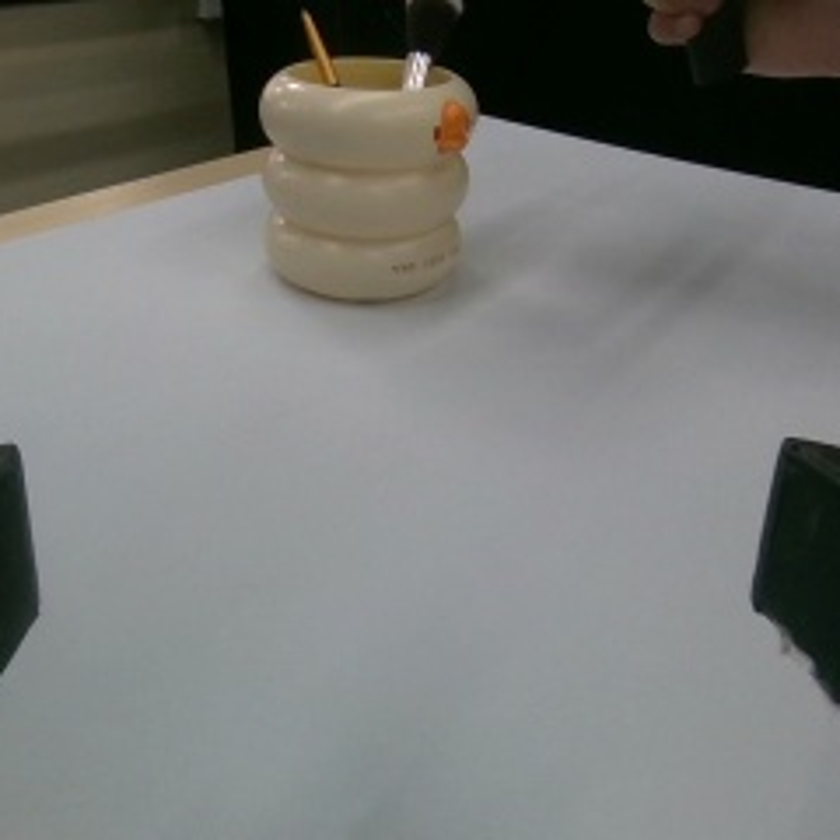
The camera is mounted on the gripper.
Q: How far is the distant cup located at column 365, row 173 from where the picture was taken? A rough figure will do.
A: That's 34cm.
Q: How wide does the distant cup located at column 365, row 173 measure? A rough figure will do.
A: 10cm wide.
